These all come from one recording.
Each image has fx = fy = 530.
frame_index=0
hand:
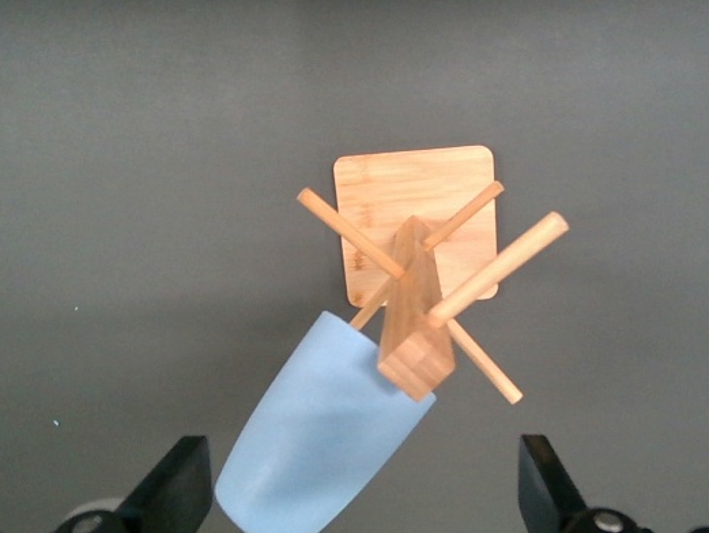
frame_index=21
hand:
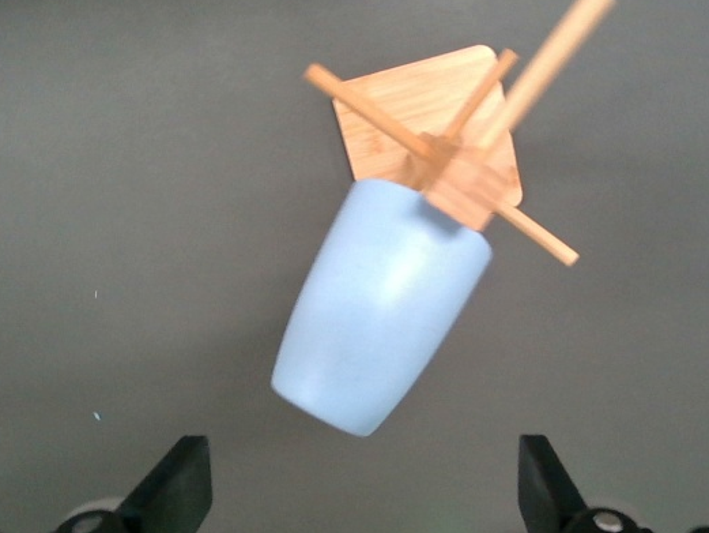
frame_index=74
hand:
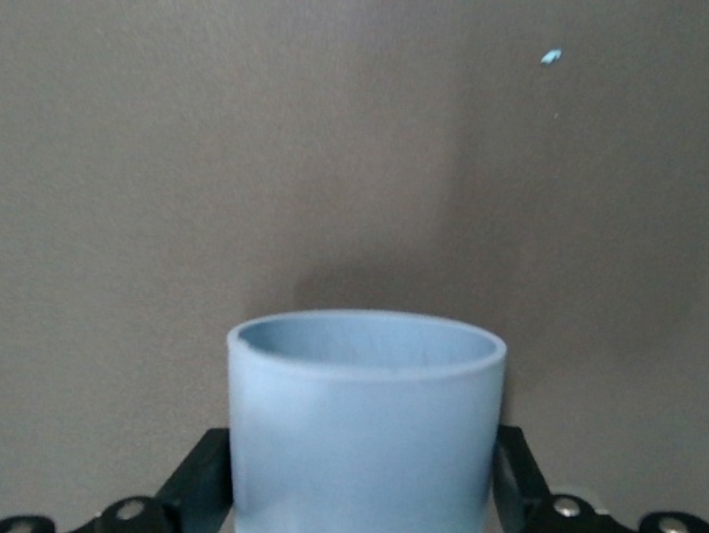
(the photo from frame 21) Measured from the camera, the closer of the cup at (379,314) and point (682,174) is the cup at (379,314).
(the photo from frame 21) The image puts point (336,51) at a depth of 52 centimeters.
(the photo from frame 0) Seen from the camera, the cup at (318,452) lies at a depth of 25 centimeters.
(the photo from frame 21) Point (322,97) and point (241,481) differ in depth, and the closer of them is point (322,97).
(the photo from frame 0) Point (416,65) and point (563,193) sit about 20 centimeters from each other.
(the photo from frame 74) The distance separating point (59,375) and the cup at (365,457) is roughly 13 centimeters.
